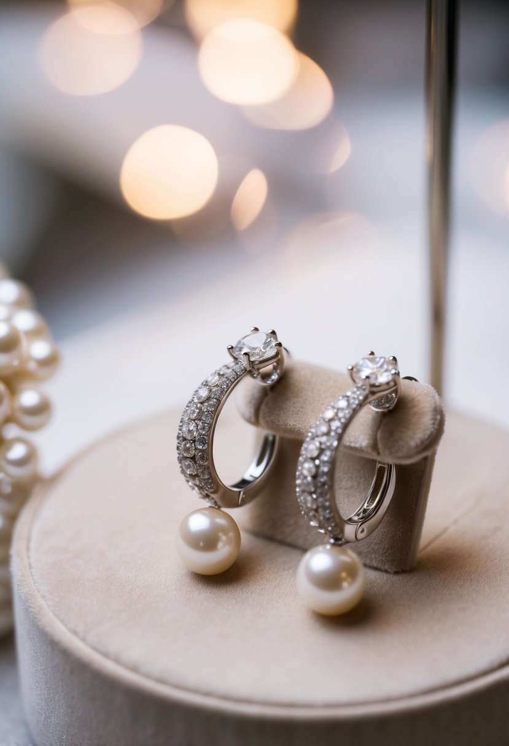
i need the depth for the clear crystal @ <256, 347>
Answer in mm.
145
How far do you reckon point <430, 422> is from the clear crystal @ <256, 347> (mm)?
25
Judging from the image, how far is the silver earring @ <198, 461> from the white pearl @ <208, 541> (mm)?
10
